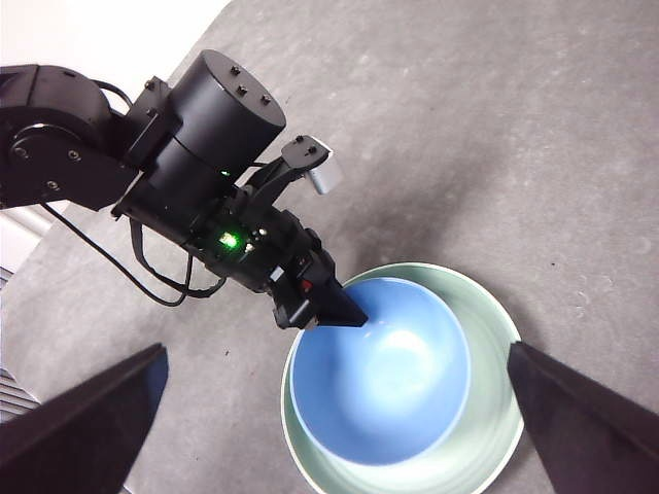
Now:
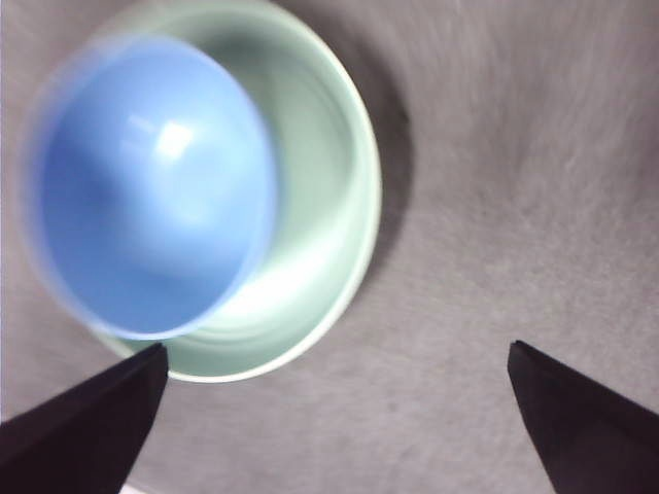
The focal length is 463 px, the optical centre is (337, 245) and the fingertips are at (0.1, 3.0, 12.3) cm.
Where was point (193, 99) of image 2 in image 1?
[414, 320]
